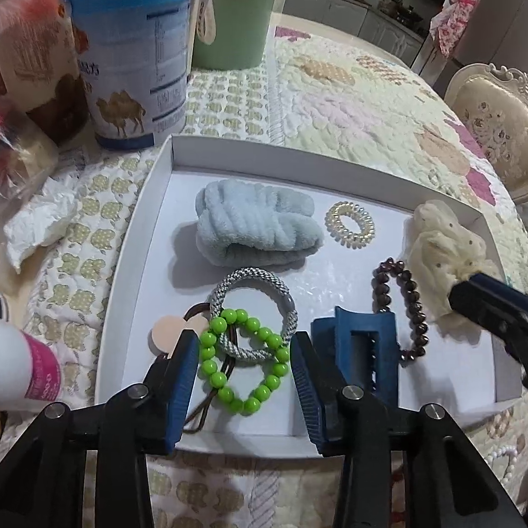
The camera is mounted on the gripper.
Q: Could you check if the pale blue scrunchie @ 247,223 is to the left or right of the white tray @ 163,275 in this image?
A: right
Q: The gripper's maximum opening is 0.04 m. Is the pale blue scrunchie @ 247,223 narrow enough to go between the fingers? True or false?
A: false
